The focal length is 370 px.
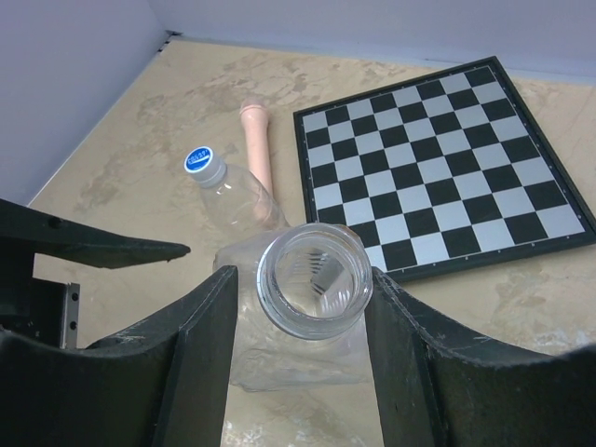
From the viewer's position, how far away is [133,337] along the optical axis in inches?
3.10

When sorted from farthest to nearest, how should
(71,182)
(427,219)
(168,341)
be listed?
(71,182)
(427,219)
(168,341)

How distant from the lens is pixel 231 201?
0.347 metres

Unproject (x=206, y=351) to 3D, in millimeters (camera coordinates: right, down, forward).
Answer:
(-26, 33, 98)

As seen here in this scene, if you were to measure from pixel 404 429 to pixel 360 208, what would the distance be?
1.299 feet

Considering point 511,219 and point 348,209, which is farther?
point 348,209

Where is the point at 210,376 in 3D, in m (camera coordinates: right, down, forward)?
(-0.026, 0.041, 0.102)

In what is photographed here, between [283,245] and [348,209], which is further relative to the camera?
[348,209]

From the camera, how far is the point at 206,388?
0.098 metres

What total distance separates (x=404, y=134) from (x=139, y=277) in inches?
17.20

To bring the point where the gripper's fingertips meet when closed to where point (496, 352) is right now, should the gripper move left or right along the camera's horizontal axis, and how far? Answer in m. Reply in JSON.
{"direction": "right", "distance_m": 0.036}

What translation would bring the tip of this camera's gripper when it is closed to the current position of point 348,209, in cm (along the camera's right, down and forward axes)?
(5.8, -4.3, 32.7)

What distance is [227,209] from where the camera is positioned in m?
0.351

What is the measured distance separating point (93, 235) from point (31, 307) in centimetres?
6.0

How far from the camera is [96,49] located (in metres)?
0.774

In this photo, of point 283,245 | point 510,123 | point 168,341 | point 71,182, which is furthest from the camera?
point 71,182

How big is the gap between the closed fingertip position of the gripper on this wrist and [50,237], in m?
0.160

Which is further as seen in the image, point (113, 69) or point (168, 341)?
point (113, 69)

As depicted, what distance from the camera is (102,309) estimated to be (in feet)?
1.742

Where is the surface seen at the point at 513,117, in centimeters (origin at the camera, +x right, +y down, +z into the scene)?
(27.4, -14.7, 47.7)

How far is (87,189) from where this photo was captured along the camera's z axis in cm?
67.1

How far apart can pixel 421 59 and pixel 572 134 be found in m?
0.264

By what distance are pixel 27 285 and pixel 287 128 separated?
1.502ft

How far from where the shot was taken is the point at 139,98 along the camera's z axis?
768mm

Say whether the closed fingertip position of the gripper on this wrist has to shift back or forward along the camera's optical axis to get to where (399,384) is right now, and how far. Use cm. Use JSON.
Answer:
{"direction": "back", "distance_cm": 5.8}

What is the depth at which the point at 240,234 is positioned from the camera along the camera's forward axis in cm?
37.9

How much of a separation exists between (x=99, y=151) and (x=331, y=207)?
51.4 centimetres
